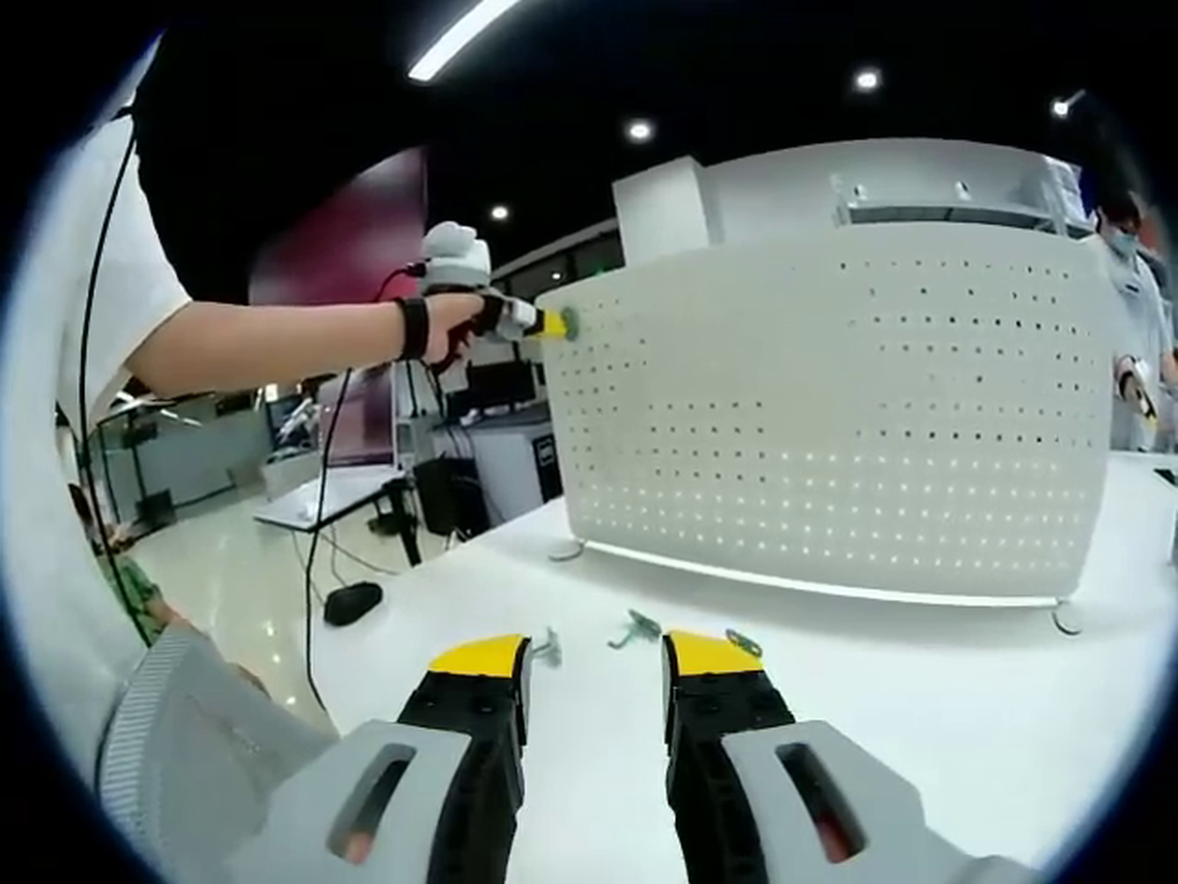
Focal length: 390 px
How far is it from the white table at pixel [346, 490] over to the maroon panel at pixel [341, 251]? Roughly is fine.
Straight line: 19 inches.
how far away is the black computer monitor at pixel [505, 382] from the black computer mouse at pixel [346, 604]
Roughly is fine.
My estimate is 113 inches.
